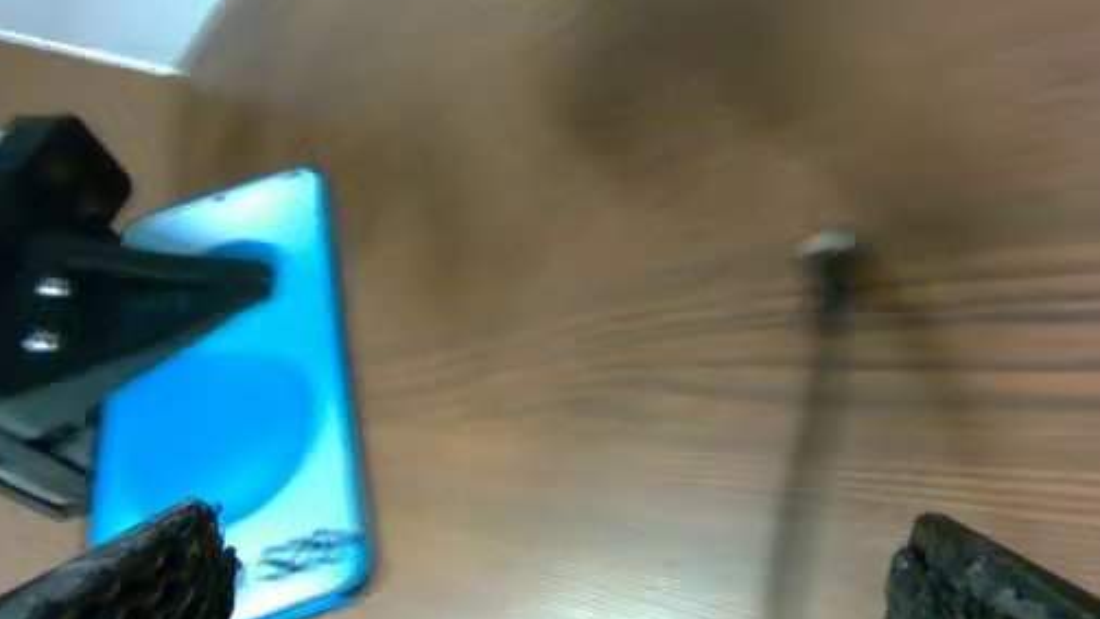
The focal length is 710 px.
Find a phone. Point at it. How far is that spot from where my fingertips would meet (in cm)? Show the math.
Where the fingertips would meet: at (567, 545), depth: about 9.5 cm
Phone: at (228, 431), depth: about 20.3 cm
Forward = object depth - fingertip depth = 20.3 - 9.5 = 10.8 cm
Right of the fingertips: about -9.8 cm
Down from the fingertips: about 0.8 cm
Distance = sqrt(forward^2 + right^2 + down^2) = sqrt(10.8^2 + (-9.8)^2 + 0.8^2) = 14.6 cm
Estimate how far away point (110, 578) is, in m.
0.072
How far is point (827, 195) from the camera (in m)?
0.205
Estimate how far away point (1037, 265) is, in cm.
16.4
